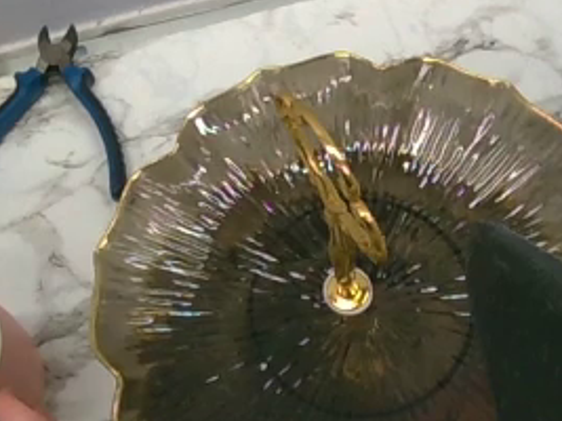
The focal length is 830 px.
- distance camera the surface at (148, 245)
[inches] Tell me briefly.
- The camera sees the surface at (148, 245) at a depth of 10.5 in.
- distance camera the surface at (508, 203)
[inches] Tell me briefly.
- The camera sees the surface at (508, 203) at a depth of 10.6 in.
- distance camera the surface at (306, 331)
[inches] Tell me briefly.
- The camera sees the surface at (306, 331) at a depth of 10.2 in.
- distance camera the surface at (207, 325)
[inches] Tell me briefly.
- The camera sees the surface at (207, 325) at a depth of 10.3 in.
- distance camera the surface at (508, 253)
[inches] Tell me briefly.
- The camera sees the surface at (508, 253) at a depth of 5.1 in.
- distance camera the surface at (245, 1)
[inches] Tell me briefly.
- The camera sees the surface at (245, 1) at a depth of 24.4 in.
